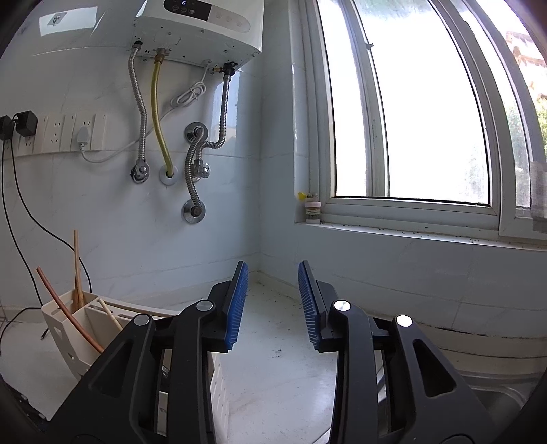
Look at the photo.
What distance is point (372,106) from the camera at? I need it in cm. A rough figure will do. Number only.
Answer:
47
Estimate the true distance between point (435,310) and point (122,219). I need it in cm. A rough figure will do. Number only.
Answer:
70
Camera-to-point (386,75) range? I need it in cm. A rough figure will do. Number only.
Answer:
43
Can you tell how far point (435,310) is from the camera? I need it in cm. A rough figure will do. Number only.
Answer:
29
